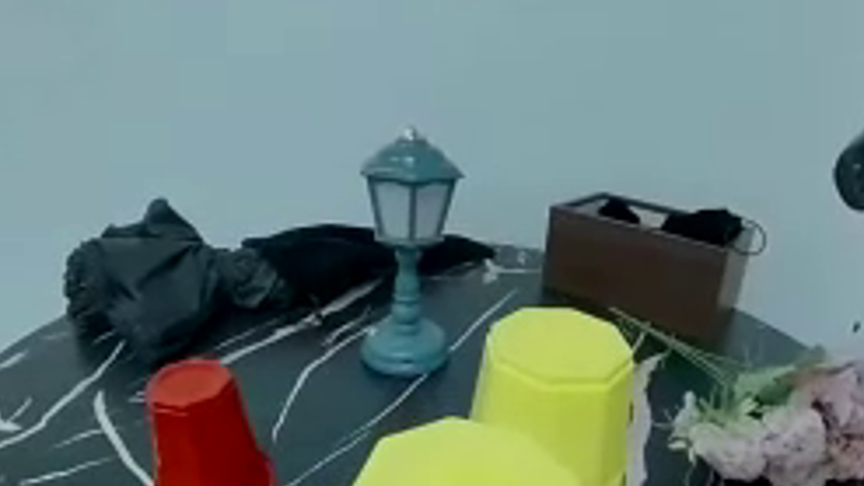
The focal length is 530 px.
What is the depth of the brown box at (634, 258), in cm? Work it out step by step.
Physical span ~ 20.4 cm
Edges: (551, 230), (736, 294)
Span in pixels = sqrt((736 - 551)**2 + (294 - 230)**2) = 196 px
Distance = focal length * physical span / span in pixels = 530 * 20.4 / 196 = 55.2 cm
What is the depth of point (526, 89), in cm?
68.8
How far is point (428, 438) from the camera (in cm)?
12.1
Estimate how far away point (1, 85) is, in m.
0.62
